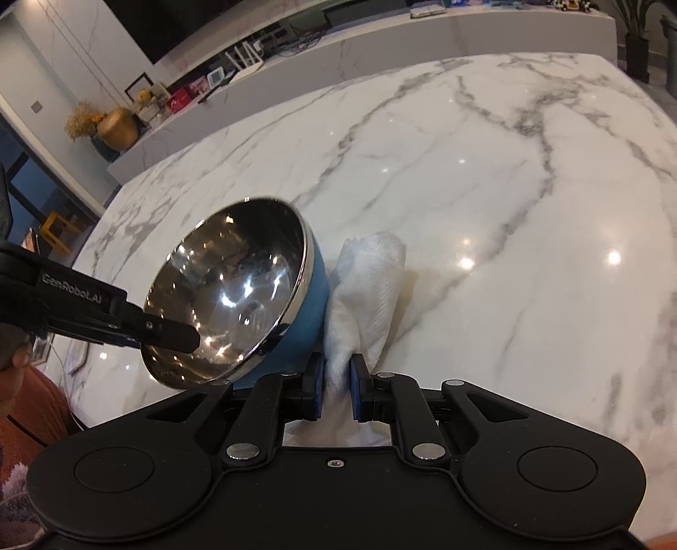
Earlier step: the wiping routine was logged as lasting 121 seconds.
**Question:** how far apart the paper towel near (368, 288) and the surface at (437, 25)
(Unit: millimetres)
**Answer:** 1350

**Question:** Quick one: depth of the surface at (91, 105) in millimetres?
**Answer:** 1671

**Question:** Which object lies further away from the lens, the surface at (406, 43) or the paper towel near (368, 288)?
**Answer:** surface at (406, 43)

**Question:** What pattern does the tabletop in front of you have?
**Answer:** It has a marble pattern with grey veins running across white.

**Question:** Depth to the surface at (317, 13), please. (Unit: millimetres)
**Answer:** 1158

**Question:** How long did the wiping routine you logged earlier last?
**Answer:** 121 seconds

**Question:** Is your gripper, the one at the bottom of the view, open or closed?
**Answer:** It is mostly closed, with its jaws pinching a white cloth-like item.

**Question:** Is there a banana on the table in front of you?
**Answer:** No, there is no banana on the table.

